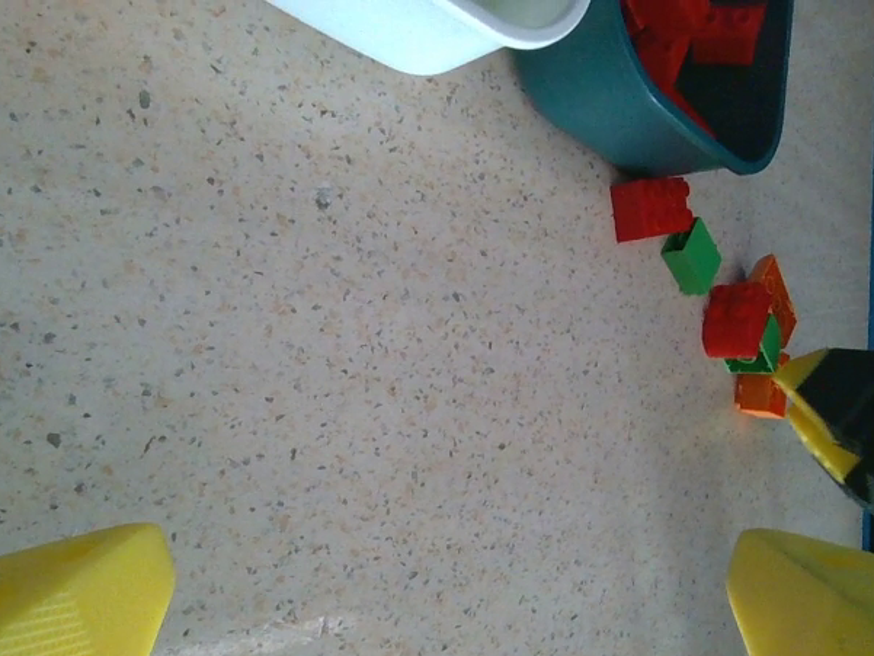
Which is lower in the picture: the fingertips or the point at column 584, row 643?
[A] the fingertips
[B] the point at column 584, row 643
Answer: [B] the point at column 584, row 643
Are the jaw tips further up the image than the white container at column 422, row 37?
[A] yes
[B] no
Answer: [B] no
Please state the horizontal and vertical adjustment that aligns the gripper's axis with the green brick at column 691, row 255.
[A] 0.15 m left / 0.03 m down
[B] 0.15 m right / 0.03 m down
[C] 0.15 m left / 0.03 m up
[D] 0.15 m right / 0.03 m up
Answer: [B] 0.15 m right / 0.03 m down
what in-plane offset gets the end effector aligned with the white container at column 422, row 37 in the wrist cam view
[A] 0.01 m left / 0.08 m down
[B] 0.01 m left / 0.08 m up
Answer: [B] 0.01 m left / 0.08 m up
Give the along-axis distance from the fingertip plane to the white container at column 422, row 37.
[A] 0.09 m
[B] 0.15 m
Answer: [B] 0.15 m
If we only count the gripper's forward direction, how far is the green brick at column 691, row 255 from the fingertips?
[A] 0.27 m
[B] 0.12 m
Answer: [A] 0.27 m
